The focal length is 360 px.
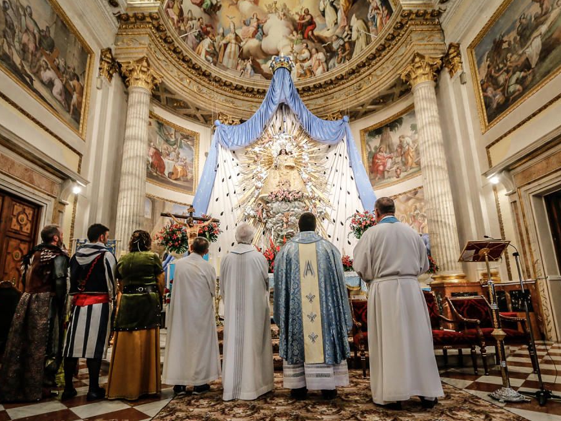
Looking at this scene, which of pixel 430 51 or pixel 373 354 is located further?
pixel 430 51

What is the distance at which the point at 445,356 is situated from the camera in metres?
4.10

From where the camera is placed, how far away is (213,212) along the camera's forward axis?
771 cm

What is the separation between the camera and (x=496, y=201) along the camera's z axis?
6891 mm

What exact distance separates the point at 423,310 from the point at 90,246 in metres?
2.68

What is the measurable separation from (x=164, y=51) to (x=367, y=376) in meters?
9.11

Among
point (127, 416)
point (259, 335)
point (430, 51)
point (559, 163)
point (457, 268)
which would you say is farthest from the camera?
point (430, 51)

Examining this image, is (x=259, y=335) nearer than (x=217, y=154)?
Yes

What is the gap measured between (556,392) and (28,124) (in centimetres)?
732

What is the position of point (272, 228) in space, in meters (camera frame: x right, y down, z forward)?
(-0.16, 0.37, 7.41)

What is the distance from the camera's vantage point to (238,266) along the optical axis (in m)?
3.09

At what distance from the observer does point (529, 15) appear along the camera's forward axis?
20.4 ft

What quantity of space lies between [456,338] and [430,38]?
25.4 feet

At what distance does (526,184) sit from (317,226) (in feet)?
12.6

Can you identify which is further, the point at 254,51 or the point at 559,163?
the point at 254,51

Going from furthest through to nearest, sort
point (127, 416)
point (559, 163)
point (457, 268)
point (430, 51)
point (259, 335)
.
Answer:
point (430, 51)
point (457, 268)
point (559, 163)
point (259, 335)
point (127, 416)

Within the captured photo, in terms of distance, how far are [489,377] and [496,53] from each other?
6.29 meters

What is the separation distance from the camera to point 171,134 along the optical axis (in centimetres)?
1033

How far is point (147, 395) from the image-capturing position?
2.94 meters

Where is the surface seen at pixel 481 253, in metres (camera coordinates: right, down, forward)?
(1.79, 0.38, 3.20)

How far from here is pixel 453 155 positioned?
26.8 ft

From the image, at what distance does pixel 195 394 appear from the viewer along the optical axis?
297 centimetres

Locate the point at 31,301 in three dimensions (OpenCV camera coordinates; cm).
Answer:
(-205, 75, 291)
